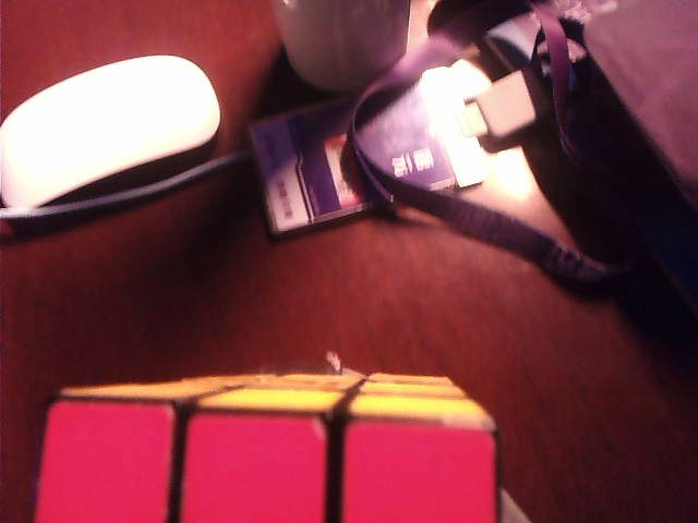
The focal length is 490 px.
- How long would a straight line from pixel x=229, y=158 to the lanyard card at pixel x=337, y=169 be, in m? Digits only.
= 0.055
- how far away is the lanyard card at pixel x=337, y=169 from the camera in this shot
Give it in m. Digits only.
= 0.238
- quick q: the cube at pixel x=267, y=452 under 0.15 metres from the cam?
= Yes
